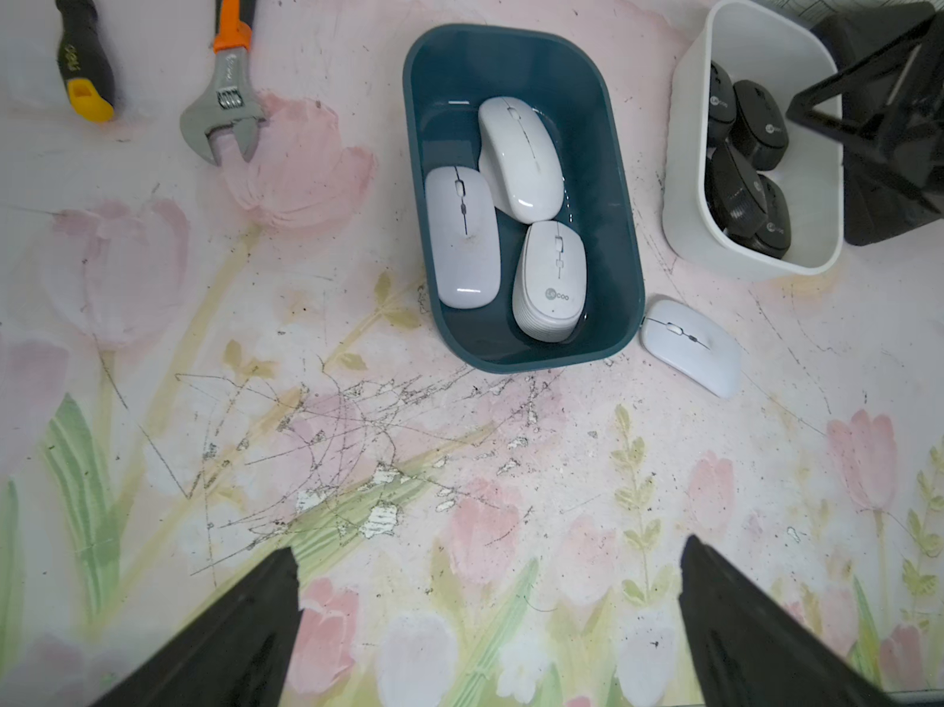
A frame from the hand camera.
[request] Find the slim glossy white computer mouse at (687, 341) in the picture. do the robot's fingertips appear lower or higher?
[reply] The robot's fingertips are lower in the picture.
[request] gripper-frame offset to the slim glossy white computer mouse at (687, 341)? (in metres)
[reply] You'd move 0.177 m to the right, 0.071 m down and 0.260 m forward.
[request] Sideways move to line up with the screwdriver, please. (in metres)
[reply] About 0.268 m to the left, I think.
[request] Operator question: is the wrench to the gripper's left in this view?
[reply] yep
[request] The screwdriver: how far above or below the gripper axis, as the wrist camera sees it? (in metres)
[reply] Around 0.124 m up, I think.
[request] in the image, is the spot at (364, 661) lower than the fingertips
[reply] Yep.
